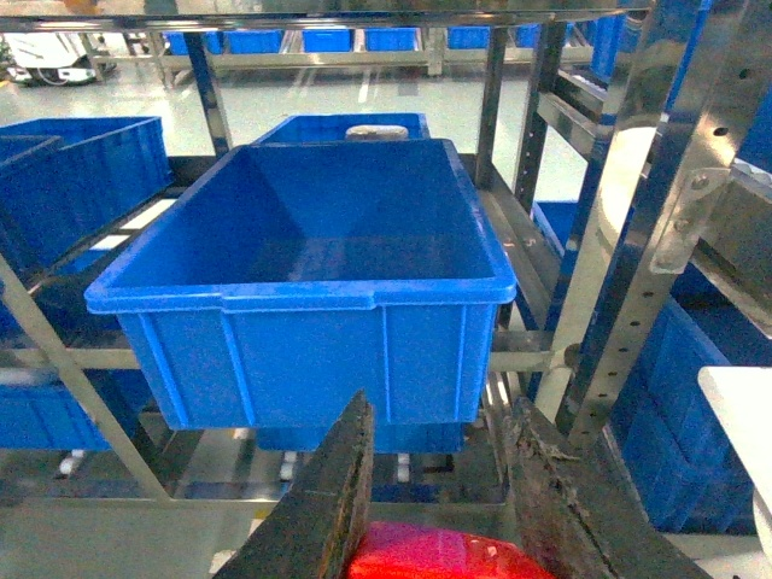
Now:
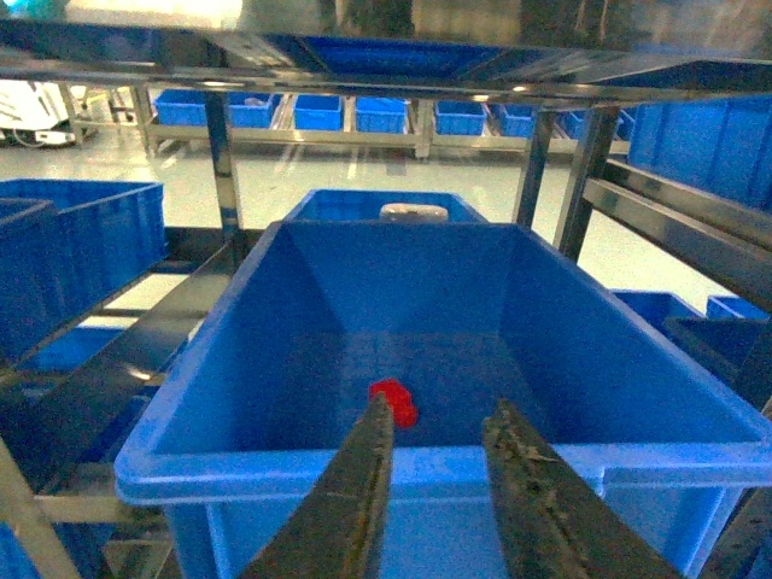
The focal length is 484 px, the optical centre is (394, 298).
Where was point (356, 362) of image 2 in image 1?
[309, 259]
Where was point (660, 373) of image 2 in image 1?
[472, 243]
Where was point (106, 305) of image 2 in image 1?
[123, 226]
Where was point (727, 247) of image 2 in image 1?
hidden
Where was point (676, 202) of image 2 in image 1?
[597, 111]
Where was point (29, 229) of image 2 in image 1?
[45, 161]
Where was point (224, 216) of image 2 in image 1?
[217, 145]
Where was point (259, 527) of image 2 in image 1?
[175, 331]
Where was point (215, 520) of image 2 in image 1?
[146, 323]
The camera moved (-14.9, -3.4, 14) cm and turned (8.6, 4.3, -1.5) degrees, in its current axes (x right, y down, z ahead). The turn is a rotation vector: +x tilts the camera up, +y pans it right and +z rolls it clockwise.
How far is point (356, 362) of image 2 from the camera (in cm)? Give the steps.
Same point in image 1: (309, 259)
Lens distortion: small
Corrected for the turn = (309, 259) rotated by (-8.6, -4.3, 1.5) degrees = (271, 329)
Shift in x = 271 - 356 = -85 px
Pixels from centre = 271 - 394 = -123 px
Depth = (focal length × move right - pixels from centre × move ahead) / shift = (484 × (-14.9) - (-123) × 14) / (-85) = (-7211.6 - (-1722)) / (-85) = -5489.6 / (-85) = 64.6 cm
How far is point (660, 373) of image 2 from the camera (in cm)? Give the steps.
Same point in image 1: (472, 243)
Lens distortion: small
Corrected for the turn = (472, 243) rotated by (-8.6, -4.3, 1.5) degrees = (435, 318)
Shift in x = 435 - 660 = -225 px
Pixels from centre = 435 - 394 = 41 px
Depth = (focal length × move right - pixels from centre × move ahead) / shift = (484 × (-14.9) - 41 × 14) / (-225) = (-7211.6 - 574) / (-225) = -7785.6 / (-225) = 34.6 cm
